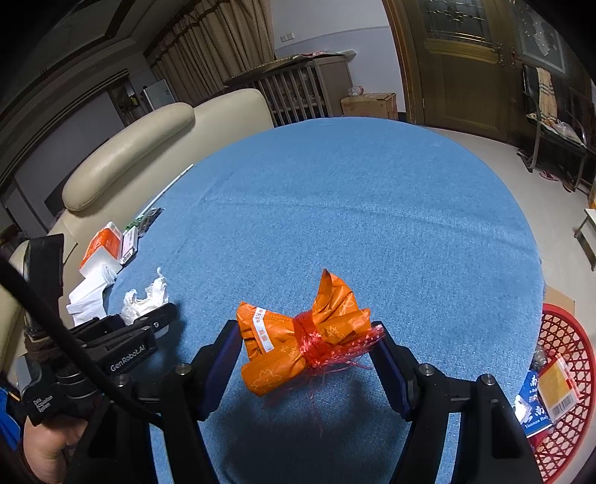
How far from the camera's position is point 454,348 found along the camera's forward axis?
13.6cm

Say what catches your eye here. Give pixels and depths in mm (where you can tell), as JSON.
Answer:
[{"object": "red mesh basket", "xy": [573, 336]}, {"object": "white paper ball", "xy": [156, 294], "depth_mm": 190}]

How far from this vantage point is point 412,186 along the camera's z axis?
27.2 cm

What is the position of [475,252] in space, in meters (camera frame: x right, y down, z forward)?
(0.174, -0.009, 0.181)

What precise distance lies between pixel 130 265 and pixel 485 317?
53.9cm

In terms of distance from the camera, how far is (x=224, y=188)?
0.428 meters

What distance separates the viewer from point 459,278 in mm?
171

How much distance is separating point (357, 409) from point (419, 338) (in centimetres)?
7.0

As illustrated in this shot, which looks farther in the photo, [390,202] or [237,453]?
[390,202]

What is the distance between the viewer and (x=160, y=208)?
46.9 centimetres

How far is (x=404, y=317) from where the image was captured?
16.7cm

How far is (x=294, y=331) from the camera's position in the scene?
0.107m

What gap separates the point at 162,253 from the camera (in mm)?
340

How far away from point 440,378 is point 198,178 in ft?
2.093

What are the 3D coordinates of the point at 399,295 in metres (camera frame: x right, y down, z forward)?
(0.084, 0.029, 0.181)

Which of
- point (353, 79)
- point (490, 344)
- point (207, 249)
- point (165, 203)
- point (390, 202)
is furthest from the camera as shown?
point (353, 79)

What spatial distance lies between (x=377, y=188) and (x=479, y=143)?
212.9 cm
